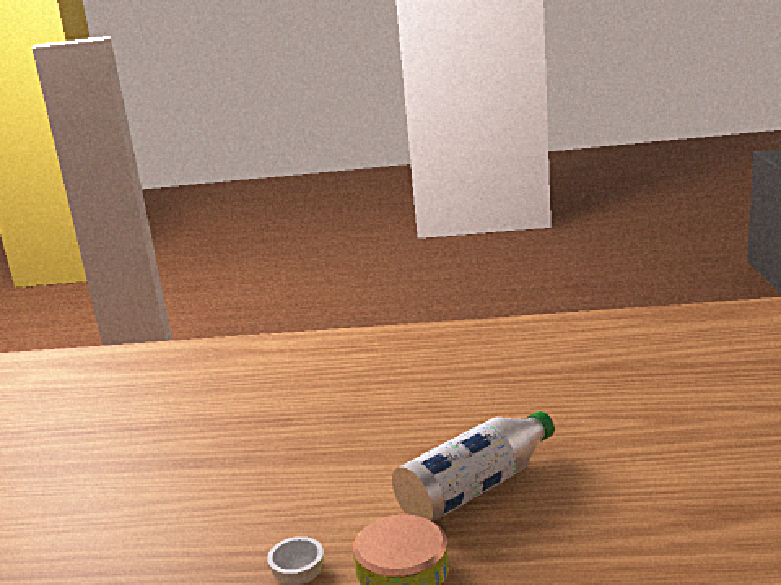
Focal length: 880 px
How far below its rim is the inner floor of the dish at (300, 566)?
14 mm

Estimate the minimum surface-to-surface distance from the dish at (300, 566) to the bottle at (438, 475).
98 mm

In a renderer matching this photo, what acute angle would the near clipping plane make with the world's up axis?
21 deg

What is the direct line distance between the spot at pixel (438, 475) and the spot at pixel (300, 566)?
156 mm

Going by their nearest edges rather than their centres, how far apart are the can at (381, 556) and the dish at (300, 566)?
31 mm

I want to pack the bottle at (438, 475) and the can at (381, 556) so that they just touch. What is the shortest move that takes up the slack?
15 mm

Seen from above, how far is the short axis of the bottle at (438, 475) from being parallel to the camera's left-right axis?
53 deg

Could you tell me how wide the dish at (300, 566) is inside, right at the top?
43 mm

